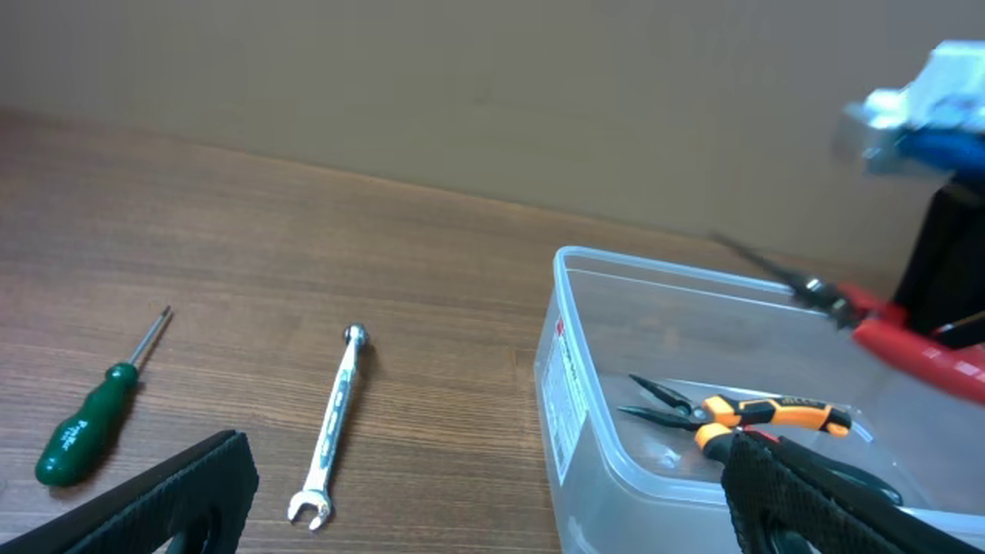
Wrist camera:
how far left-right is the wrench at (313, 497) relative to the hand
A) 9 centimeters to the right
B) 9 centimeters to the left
B
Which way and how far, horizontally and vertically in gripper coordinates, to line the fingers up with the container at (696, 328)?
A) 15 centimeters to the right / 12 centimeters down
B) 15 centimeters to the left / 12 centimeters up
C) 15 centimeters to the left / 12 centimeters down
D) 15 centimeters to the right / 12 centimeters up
A
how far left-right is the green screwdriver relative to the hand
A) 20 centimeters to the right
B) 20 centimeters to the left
B
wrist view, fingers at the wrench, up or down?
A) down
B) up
A
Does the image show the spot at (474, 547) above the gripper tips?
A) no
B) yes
A
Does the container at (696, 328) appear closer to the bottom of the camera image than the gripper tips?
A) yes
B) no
B
